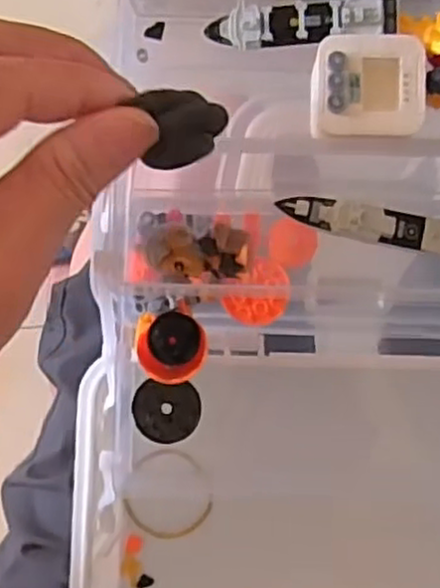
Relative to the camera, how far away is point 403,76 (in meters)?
0.275

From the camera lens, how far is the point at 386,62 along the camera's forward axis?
27.6cm

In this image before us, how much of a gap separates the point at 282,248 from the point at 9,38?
0.497 feet

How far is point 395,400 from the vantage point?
1.602 ft

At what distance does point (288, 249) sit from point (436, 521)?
23.7cm

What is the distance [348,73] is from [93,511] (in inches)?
8.81

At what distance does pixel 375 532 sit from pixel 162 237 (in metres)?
0.304

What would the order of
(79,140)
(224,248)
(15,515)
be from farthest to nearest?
(15,515) > (224,248) > (79,140)

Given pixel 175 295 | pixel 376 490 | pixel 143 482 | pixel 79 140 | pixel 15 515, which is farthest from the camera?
pixel 376 490

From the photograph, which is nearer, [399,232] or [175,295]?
[399,232]

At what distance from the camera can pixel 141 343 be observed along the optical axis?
313 mm

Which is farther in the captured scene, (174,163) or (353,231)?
(353,231)

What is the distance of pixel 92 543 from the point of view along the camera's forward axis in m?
0.343

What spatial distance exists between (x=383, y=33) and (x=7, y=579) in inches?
14.18

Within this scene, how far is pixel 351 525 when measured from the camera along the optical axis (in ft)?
1.630

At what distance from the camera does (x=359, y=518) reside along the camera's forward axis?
495mm

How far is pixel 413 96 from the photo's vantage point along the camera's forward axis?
275 mm

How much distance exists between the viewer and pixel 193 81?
0.392 m

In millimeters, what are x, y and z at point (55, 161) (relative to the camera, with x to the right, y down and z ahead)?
(-50, -40, 217)

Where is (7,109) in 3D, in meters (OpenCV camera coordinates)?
(-0.063, -0.054, 0.208)

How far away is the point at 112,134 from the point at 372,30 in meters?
0.120

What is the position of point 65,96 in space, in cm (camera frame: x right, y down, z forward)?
(-4.8, -6.1, 22.0)
